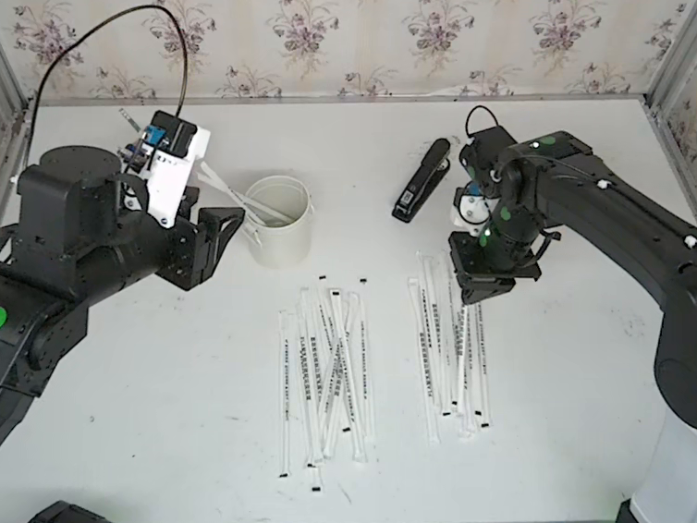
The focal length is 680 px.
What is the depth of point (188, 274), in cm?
57.9
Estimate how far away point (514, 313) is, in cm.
96.2
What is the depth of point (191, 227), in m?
0.563
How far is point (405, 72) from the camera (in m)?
1.240
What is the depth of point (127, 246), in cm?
54.0
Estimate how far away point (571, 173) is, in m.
0.638
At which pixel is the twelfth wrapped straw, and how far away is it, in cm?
(302, 291), 98.6 cm
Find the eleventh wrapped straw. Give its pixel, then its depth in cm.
(363, 312), 95.7 cm
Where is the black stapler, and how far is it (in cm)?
(429, 175), 108.5 cm
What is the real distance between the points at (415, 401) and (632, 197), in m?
0.425
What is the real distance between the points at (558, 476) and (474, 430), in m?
0.113
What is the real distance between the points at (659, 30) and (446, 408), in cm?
76.2
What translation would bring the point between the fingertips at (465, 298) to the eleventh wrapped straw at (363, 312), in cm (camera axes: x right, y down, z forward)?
-12.8, 3.5, 7.4
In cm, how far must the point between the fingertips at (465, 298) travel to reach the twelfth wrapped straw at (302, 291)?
23.9
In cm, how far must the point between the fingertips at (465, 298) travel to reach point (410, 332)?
10.5
